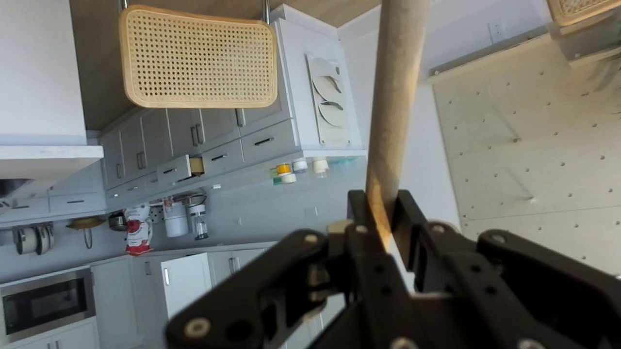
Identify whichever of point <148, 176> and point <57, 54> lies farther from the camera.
Looks like point <148, 176>.

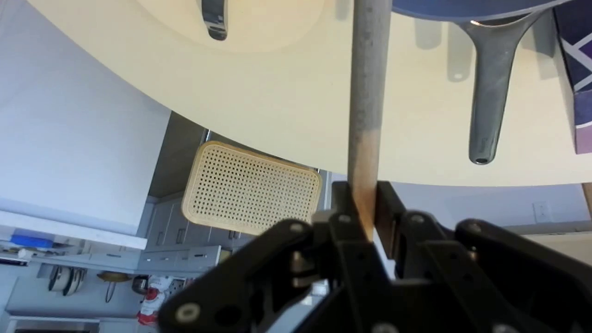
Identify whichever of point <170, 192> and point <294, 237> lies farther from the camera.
Looks like point <170, 192>.

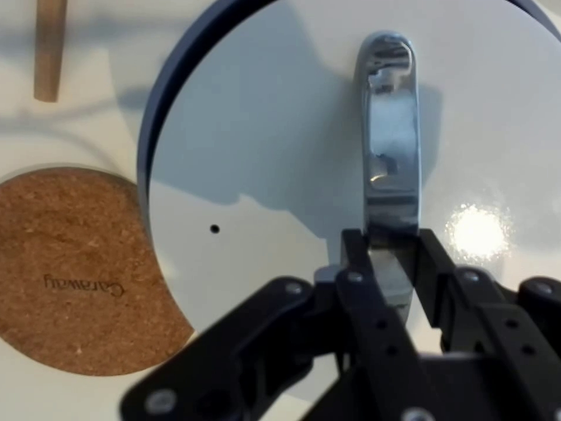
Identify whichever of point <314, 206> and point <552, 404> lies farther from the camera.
Looks like point <314, 206>.

